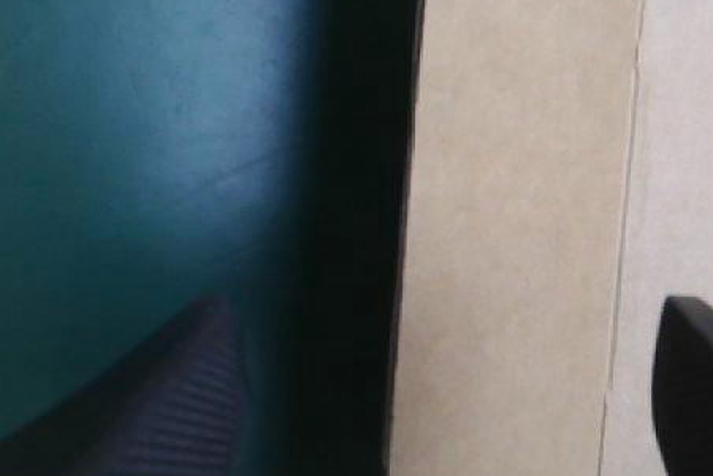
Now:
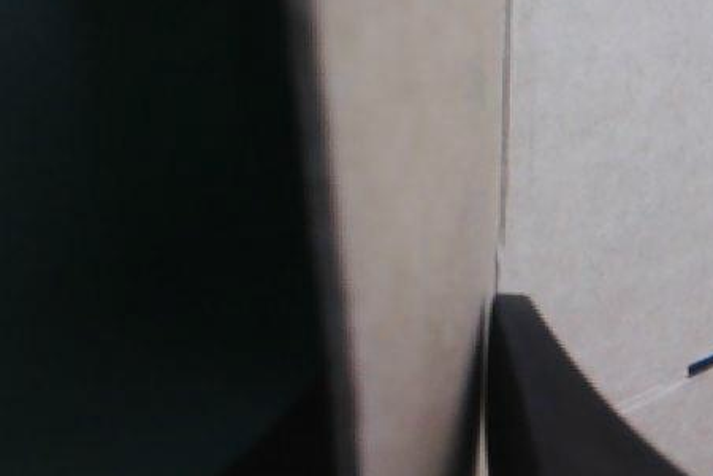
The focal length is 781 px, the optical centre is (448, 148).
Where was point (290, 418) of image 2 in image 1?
on the gripper
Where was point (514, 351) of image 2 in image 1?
on the gripper
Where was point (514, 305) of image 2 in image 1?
on the gripper
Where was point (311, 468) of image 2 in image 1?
on the gripper
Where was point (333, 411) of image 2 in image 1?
on the gripper
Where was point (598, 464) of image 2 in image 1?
on the gripper
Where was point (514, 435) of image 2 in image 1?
on the gripper
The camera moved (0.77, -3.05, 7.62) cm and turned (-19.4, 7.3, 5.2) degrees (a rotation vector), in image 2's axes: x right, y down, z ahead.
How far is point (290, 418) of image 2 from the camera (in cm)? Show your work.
In image 1: it moves with the camera, so can't triangulate
Estimated depth ≈ 8.2 cm
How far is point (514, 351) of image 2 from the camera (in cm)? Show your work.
In image 1: it moves with the camera, so can't triangulate
Estimated depth ≈ 9.7 cm
